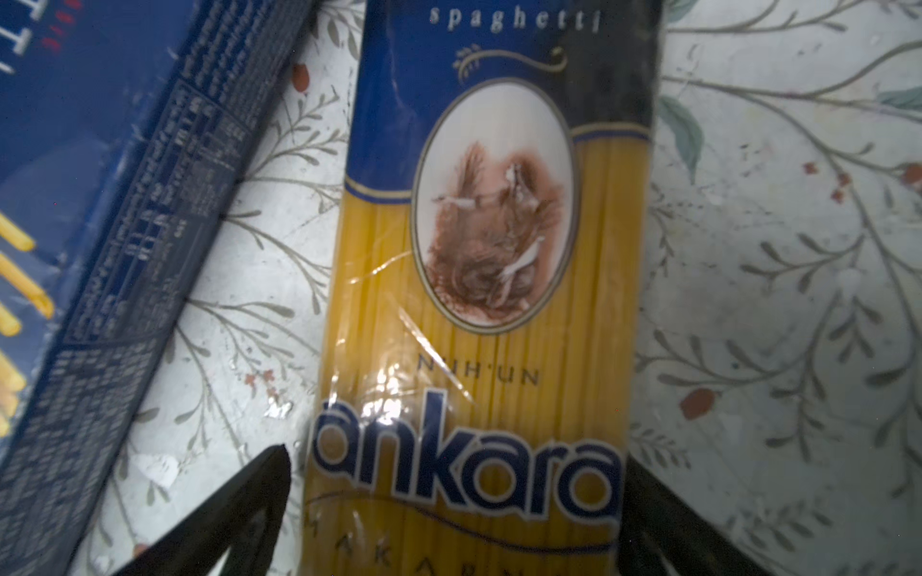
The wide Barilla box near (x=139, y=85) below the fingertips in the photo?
No.

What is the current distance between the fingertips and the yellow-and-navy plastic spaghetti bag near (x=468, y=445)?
Measured at the fingertips, my distance to the yellow-and-navy plastic spaghetti bag is 0.028 metres.

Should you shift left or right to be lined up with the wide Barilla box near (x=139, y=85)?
To line up with the wide Barilla box, the gripper must shift left.

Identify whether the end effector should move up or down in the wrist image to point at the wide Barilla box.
To point right at the wide Barilla box, the image-frame shift for the gripper is up.

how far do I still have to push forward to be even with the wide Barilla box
The along-axis distance from the fingertips to the wide Barilla box works out to 0.025 metres.

